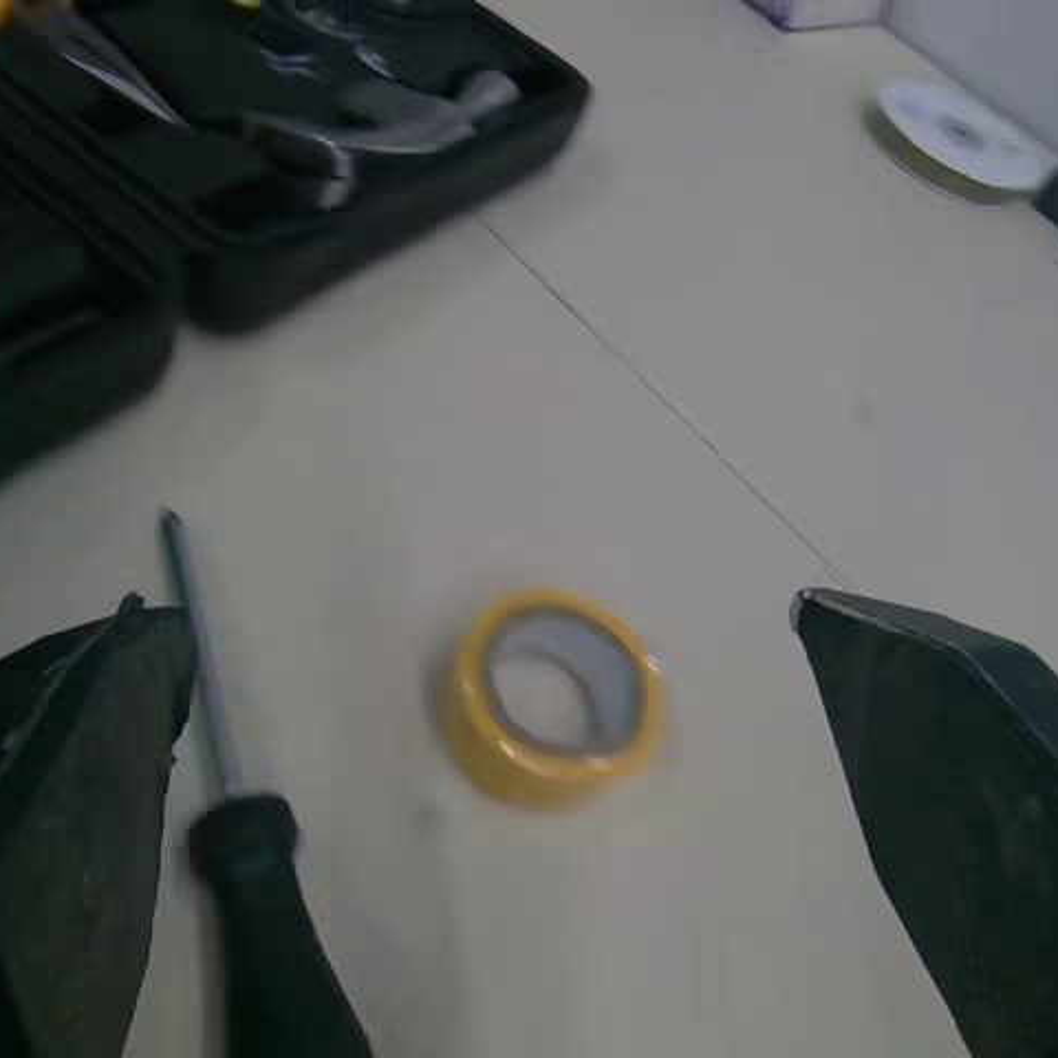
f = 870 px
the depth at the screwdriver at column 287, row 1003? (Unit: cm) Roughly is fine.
about 14 cm
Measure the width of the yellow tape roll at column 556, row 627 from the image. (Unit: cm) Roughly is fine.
about 5 cm
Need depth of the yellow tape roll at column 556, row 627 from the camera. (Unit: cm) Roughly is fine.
about 20 cm
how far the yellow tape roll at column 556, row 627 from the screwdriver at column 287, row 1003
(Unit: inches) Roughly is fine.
about 4 in
